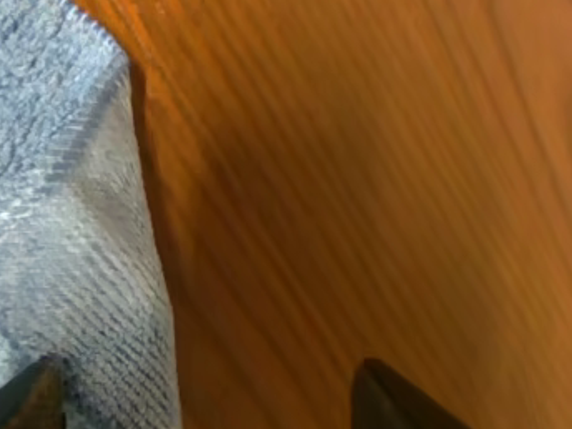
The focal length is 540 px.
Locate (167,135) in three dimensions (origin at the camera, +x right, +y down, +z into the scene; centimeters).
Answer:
(-3.0, -2.0, 13.4)

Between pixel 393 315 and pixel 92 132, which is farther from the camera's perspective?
pixel 393 315

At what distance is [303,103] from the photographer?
0.159 m

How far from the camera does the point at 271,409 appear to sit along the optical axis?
148mm

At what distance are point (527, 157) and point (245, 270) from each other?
5.20 inches

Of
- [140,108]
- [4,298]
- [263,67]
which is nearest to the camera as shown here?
[4,298]

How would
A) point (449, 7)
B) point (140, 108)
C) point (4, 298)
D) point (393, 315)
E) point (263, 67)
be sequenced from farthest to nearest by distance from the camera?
point (449, 7)
point (393, 315)
point (263, 67)
point (140, 108)
point (4, 298)

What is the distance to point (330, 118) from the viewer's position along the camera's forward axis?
0.165m

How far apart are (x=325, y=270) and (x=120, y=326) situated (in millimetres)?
67

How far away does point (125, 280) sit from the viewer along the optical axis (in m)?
0.115

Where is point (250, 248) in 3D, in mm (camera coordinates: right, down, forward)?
(-10, 9, 147)

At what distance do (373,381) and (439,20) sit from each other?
0.493 feet

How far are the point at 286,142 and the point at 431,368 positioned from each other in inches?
3.51

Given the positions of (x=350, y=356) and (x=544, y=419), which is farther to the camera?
(x=544, y=419)

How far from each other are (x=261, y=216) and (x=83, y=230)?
2.07 inches

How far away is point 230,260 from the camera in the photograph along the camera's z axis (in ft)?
0.469

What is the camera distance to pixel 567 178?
236 millimetres

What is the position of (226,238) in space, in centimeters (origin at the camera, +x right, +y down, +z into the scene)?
(-1.6, 0.6, 14.3)

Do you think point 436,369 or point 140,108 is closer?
point 140,108

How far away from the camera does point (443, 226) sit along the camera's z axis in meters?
0.191

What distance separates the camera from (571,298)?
0.233 metres

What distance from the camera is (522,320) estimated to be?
0.702 ft
